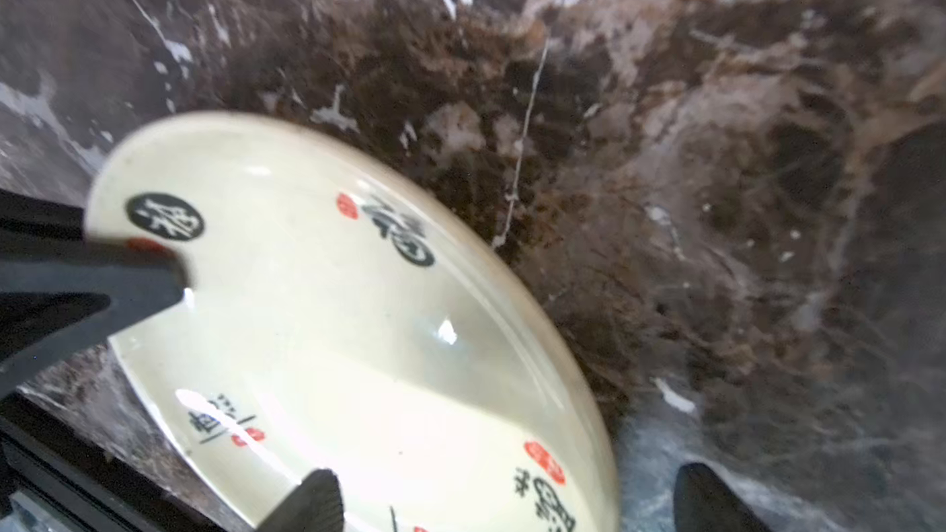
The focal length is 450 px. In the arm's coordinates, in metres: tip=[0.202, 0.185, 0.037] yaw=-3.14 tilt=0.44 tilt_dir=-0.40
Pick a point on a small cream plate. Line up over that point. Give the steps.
Small cream plate: at (356, 347)
Where the gripper would land: (530, 441)
Error right in the picture ≈ -0.052 m
Error up in the picture ≈ 0.011 m
Picture right, in the arm's axes = (cos(yaw), sin(yaw)) = (cos(-3.14), sin(-3.14)) = (-1.000, -0.002)
Picture up, in the arm's axes = (-sin(yaw), cos(yaw)) = (0.002, -1.000)
Move = error right × picture right + error up × picture up = -0.052 × (-1.000, -0.002) + 0.011 × (0.002, -1.000) = (0.052, -0.011) m
Goal = tip + move = (0.202, 0.185) + (0.052, -0.011) = (0.254, 0.174) m
Distance to move = √(0.052² + (-0.011)²) = 0.053 m
Lined up to begin with (within 0.02 m)? 0.053 ≥ 0.02, so no
